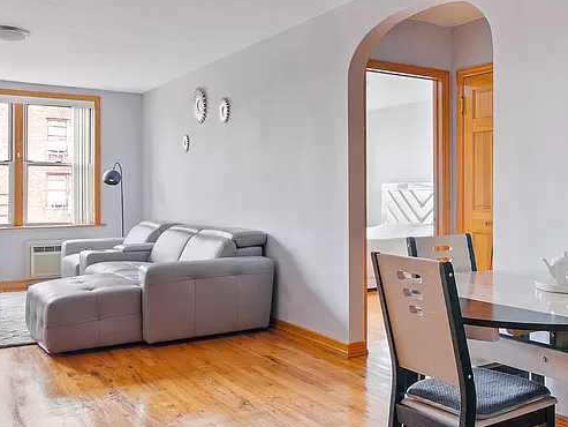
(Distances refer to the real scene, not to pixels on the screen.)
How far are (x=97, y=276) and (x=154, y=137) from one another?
128 inches

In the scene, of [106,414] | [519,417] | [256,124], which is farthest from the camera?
[256,124]

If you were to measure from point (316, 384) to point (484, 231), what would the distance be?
1861 millimetres

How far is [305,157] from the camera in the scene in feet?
17.2

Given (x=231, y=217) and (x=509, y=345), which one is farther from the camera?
(x=231, y=217)

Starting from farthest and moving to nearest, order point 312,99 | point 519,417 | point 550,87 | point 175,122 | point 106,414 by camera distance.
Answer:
point 175,122 > point 312,99 > point 106,414 > point 550,87 > point 519,417

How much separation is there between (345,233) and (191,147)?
341 centimetres

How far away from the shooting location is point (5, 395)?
427cm

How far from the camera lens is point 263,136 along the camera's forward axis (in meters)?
6.00

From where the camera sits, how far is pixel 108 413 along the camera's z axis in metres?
3.82

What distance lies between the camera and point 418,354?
2.21m

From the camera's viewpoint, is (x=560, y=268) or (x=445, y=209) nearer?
(x=560, y=268)

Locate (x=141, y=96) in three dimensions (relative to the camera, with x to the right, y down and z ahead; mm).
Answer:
(-1718, -1496, 9544)

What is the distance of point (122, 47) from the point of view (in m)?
6.68

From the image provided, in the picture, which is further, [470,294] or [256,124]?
[256,124]

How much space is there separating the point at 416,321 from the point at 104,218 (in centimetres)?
763

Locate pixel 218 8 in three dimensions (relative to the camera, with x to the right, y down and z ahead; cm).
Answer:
(-43, -144, 515)

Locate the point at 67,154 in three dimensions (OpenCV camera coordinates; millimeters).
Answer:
(-2502, -733, 9318)

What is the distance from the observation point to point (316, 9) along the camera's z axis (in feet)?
16.4

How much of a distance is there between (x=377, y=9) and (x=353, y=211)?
1309 mm

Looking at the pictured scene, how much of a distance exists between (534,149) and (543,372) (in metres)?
1.40

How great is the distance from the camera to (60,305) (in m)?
5.16

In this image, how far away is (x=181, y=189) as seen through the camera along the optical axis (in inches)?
320
